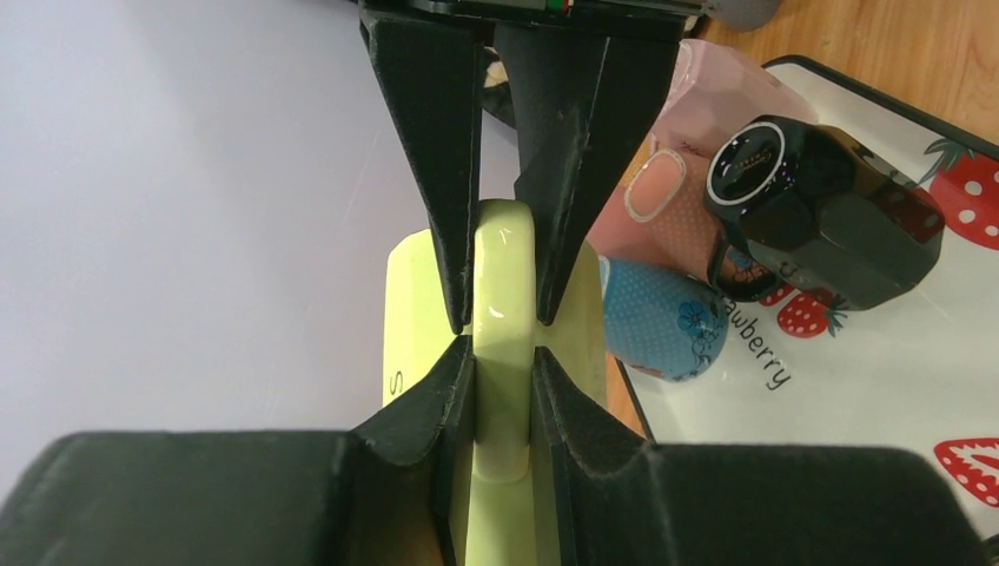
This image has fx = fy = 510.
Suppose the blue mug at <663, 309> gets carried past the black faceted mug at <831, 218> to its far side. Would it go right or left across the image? Right
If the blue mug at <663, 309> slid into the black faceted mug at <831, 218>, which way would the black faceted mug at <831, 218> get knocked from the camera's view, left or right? Right
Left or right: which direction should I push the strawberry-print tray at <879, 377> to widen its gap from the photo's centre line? Right
